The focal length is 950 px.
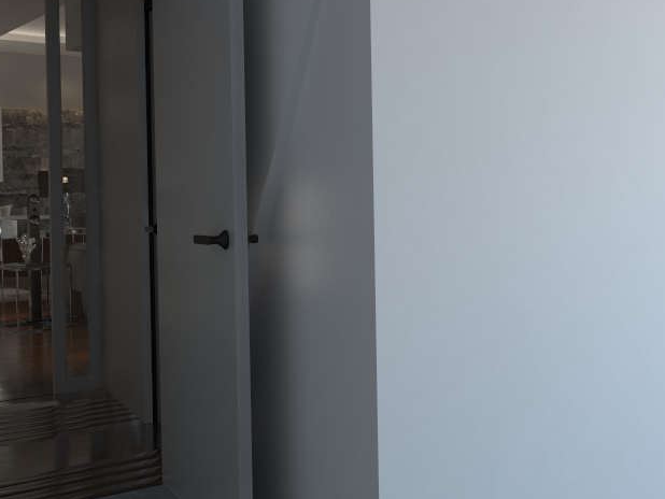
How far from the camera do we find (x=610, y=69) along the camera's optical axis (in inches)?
107

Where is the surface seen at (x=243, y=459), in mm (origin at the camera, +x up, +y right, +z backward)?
(-628, -261, -2916)

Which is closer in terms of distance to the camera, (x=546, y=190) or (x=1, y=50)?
(x=546, y=190)

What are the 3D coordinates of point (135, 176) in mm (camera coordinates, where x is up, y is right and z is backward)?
(368, -983, -4928)

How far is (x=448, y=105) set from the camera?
8.15 ft

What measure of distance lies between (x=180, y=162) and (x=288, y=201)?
2.03ft

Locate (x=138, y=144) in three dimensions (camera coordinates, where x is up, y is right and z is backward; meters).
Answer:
(0.52, -0.95, -4.84)

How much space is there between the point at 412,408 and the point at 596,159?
0.91 m

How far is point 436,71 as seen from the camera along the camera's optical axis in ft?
8.09

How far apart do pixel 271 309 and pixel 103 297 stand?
290cm

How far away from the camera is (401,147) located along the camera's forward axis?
2430mm

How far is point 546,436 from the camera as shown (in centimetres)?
265

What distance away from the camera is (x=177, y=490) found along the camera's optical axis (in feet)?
11.8

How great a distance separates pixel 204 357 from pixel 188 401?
0.27 metres

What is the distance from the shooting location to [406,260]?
8.03 ft

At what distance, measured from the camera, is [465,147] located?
2.51 meters

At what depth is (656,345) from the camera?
2823 millimetres

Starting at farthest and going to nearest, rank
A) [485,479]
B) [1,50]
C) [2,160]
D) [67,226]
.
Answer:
[2,160]
[1,50]
[67,226]
[485,479]

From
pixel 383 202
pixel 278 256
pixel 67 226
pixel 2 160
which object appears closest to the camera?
pixel 383 202

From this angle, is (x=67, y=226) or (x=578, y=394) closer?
(x=578, y=394)

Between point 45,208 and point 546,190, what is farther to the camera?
point 45,208

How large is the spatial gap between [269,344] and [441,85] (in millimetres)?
1127

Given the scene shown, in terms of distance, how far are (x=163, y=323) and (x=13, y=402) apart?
2.23m
